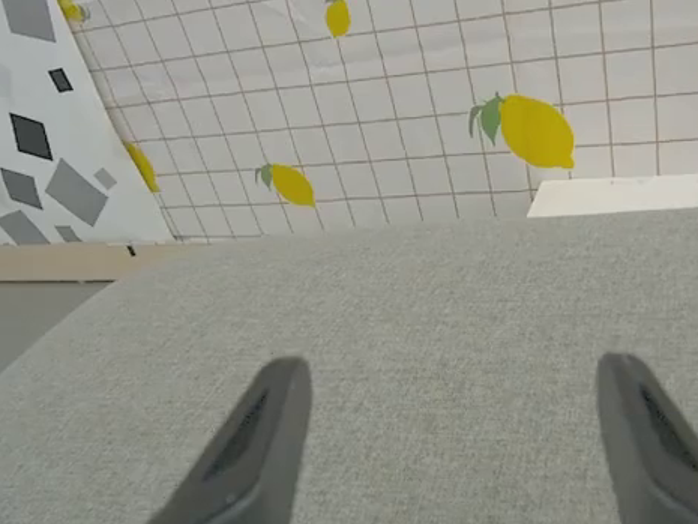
**I need the depth offset of the point at (237,143) relative to the point at (599,62), please. (Unit: centimetres) No need to be exact. Leave out the unit.**
25

**Find the real distance, not the image one, between the point at (57,15) and the point at (30,119). (Unit: centimetres) No need to be exact. Leave out the unit.**
19

**How far does the point at (30,119) lie from the point of view of this shot (centimetres)? No need to be exact. Leave out the unit.**
116

**What's the distance from my viewpoint to the point at (158,200) (centimetres)? No need to be exact. Leave out the unit.**
115

**I'd like to know which is nearer the camera: the point at (421,153) or the point at (227,275).**
point at (227,275)

**What depth does the camera see the point at (57,15) at (centimetres)? No need to be exact. Leave out the unit.**
103

